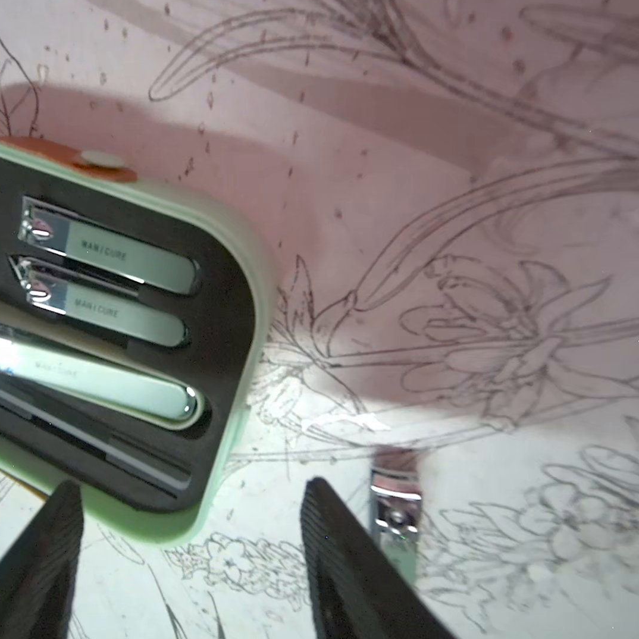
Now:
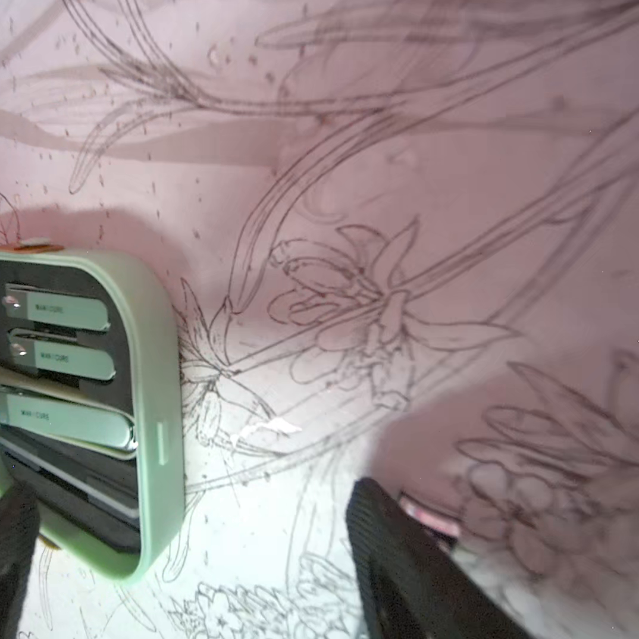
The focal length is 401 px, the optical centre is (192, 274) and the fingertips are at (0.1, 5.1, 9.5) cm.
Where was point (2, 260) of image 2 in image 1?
[37, 169]
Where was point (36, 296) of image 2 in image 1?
[84, 229]
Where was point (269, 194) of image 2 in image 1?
[455, 201]
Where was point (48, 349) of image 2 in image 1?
[88, 297]
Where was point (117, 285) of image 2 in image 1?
[252, 261]
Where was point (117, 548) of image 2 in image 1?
[138, 507]
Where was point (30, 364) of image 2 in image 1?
[51, 307]
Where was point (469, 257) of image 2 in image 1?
out of view
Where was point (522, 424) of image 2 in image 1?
[609, 461]
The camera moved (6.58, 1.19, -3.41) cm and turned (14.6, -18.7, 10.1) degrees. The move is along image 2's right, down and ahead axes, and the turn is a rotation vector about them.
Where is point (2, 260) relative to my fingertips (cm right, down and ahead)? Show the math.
Match in image 1: (37, 169)
Lens distortion: small
Without the rotation = (37, 169) rotated by (-14.6, 18.7, -10.1) degrees = (171, 292)
Shift in x = 171 − 2 = 169 px
Pixels from centre = 171 − 192 = -21 px
Depth = (focal length × move right − pixels from centre × move ahead) / shift = (401 × 6.58 − (-21) × (-3.41)) / 169 = (2638.58 − 71.61) / 169 = 2566.97 / 169 = 15.2 cm
Right of the camera = (x − centre x) × depth / focal length = (2 − 192) × 15.2 / 401 = -7.2 cm
Down from the camera = (y − centre y) × depth / focal length = (260 − 274) × 15.2 / 401 = -0.5 cm
From the fingertips = (right, down, depth) − fingertips = (-7.2, -0.5, 15.2) − (0.1, 5.1, 9.5) = (-7.3, -5.6, 5.7) cm
Would closing now pinch that exact spot? no
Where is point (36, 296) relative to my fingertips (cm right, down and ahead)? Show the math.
Match in image 1: (84, 229)
Lens distortion: small
Without the rotation = (84, 229) rotated by (-14.6, 18.7, -10.1) degrees = (220, 340)
Shift in x = 220 − 36 = 184 px
Pixels from centre = 220 − 192 = 28 px
Depth = (focal length × move right − pixels from centre × move ahead) / shift = (401 × 6.58 − 28 × (-3.41)) / 184 = (2638.58 − (-95.48)) / 184 = 2734.06 / 184 = 14.9 cm
Right of the camera = (x − centre x) × depth / focal length = (36 − 192) × 14.9 / 401 = -5.8 cm
Down from the camera = (y − centre y) × depth / focal length = (296 − 274) × 14.9 / 401 = 0.8 cm
From the fingertips = (right, down, depth) − fingertips = (-5.8, 0.8, 14.9) − (0.1, 5.1, 9.5) = (-5.9, -4.3, 5.4) cm
Would closing now pinch that exact spot? no
